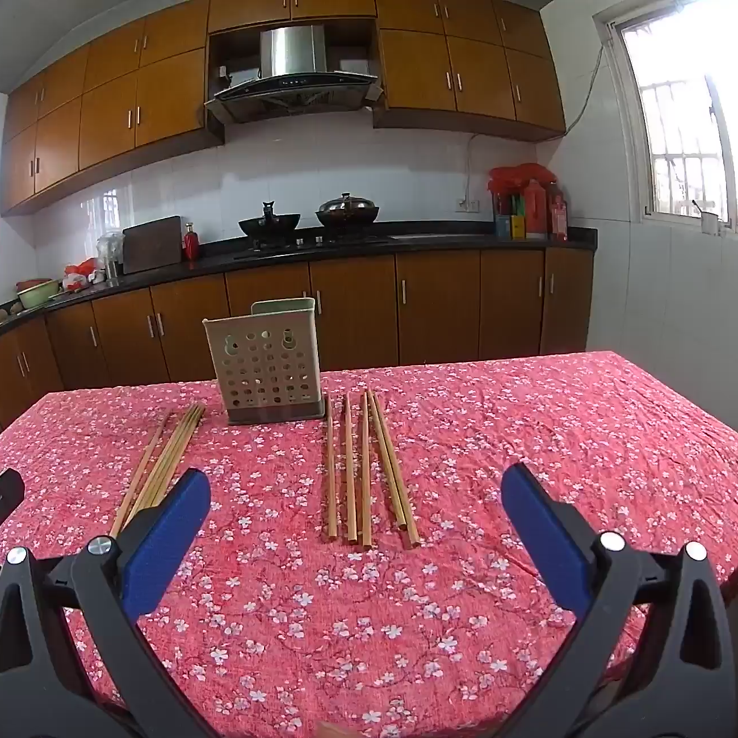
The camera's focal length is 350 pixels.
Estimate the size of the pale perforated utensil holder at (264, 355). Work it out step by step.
Physical size ≈ 15.8 cm
Opposite edges: (257, 302), (269, 422)
Size in the image = √((269 − 257)² + (422 − 302)²) = 121 px
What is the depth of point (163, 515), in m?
0.078
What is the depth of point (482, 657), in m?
0.153
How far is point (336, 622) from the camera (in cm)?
19.0
